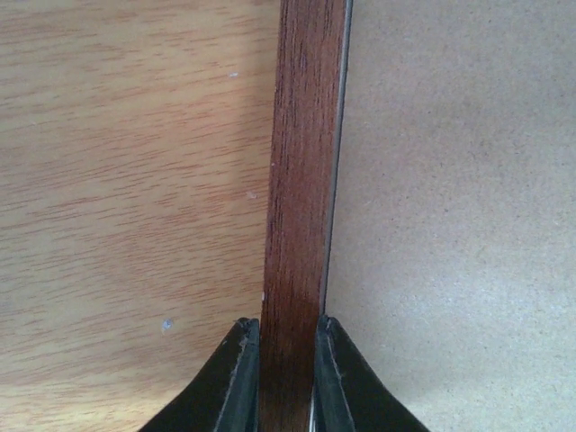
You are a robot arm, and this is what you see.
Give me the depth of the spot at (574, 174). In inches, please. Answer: 4
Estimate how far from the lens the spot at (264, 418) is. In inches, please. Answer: 4
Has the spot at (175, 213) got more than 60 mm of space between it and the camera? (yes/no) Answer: yes
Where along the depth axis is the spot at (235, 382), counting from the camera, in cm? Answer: 7
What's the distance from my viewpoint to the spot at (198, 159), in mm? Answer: 98
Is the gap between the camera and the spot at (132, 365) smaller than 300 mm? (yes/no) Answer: yes
